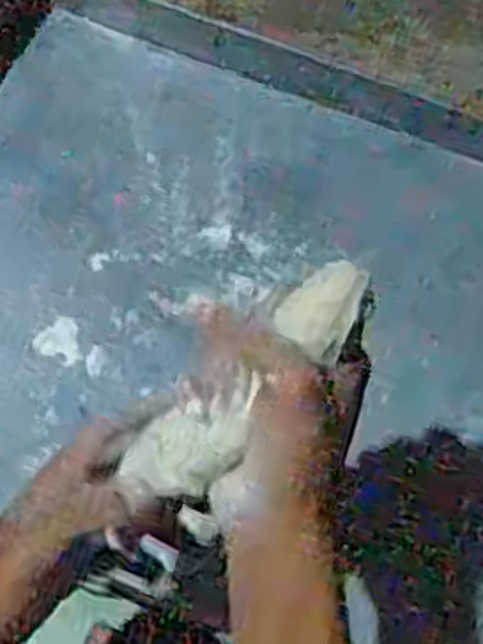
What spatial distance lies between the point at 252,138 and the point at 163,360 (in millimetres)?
191

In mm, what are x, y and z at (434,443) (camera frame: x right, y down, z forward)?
(132, 82, 709)

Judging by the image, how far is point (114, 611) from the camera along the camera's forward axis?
24.28 inches

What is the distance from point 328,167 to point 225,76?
0.374 feet

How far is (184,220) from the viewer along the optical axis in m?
0.741

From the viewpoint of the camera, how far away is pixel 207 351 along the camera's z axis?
707 millimetres

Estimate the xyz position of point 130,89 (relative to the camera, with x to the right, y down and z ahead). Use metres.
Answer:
(-0.089, -0.186, 0.771)

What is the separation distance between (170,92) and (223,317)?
0.194m

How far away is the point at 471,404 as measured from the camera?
2.306 ft

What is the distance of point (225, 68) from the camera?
0.777 m

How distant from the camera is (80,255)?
724 mm

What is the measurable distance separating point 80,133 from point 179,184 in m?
0.089

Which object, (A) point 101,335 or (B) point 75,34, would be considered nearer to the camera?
(A) point 101,335

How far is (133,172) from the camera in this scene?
752mm

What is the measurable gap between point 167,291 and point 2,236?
128 mm

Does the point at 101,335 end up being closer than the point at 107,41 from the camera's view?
Yes

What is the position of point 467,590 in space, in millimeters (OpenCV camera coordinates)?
(141, 166, 658)

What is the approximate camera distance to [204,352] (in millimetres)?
707

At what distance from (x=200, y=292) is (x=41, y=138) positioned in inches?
6.84

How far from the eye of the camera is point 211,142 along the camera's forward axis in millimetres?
763
